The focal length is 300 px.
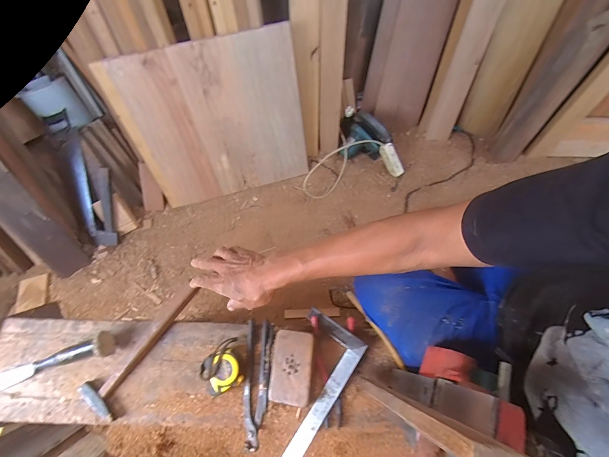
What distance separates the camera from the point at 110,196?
1204mm

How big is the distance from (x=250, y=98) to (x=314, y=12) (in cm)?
35.2

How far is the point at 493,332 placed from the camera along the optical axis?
46.7cm

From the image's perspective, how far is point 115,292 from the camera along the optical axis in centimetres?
120.1

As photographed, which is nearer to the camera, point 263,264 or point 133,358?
point 263,264

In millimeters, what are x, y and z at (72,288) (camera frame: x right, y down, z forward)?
(-929, 241, 1180)

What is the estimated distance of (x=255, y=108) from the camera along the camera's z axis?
1126mm

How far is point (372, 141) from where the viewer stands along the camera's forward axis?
4.297ft

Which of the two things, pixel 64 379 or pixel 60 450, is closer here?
pixel 64 379

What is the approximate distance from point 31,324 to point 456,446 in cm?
79.2

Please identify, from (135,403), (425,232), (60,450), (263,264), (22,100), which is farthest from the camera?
(22,100)

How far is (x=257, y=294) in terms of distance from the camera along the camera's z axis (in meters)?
0.449

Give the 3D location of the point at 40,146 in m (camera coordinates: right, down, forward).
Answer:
(-1.054, -0.325, 1.179)

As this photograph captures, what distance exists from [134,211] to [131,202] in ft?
0.144

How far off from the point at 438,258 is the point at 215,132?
1034 millimetres

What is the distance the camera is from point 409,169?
1.426m

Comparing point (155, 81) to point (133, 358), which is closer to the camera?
point (133, 358)

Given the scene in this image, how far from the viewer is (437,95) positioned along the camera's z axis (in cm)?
134.7

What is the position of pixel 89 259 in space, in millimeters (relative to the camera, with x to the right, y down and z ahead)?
(-887, 130, 1217)

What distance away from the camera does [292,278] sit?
43.0 centimetres

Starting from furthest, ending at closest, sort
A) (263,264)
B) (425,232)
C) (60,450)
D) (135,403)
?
1. (60,450)
2. (135,403)
3. (263,264)
4. (425,232)

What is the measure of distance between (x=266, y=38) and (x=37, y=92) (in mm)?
927

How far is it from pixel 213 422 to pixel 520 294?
1.873 ft
